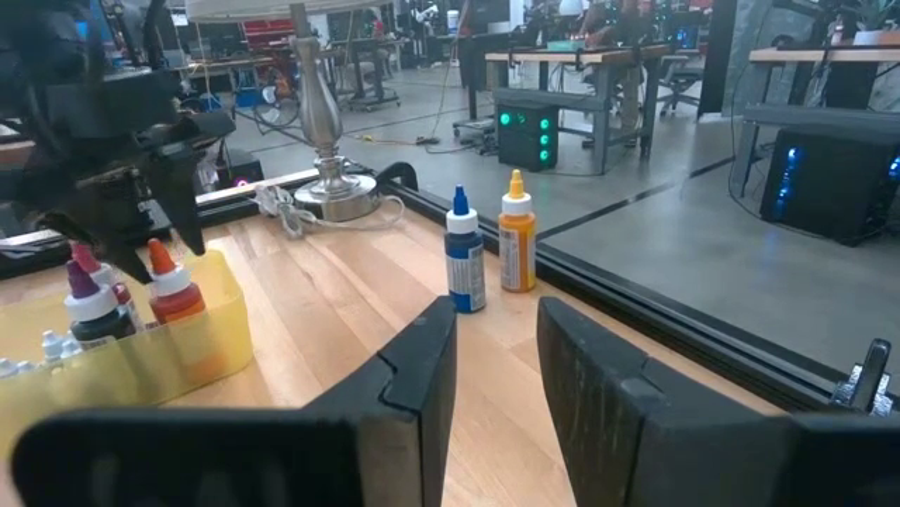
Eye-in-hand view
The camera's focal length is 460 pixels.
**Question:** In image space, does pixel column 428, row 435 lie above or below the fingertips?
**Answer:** Below

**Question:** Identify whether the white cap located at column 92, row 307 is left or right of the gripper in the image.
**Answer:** Left

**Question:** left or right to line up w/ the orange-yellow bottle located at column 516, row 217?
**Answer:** Right

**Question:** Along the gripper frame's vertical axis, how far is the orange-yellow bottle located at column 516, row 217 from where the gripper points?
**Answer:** 6.3 centimetres down

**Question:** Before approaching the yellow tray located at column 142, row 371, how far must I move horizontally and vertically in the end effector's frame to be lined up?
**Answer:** 23.2 centimetres left, then 14.0 centimetres down

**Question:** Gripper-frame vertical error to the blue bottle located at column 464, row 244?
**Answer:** 7.8 centimetres down

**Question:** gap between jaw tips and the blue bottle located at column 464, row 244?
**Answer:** Approx. 29.2 centimetres

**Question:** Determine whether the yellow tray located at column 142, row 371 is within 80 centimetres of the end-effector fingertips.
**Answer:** Yes

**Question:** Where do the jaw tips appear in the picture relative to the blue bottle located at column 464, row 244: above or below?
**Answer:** Below

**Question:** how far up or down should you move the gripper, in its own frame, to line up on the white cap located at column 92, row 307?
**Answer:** 8.9 centimetres down

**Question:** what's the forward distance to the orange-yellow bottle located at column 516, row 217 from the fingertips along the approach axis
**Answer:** Approx. 31.5 centimetres

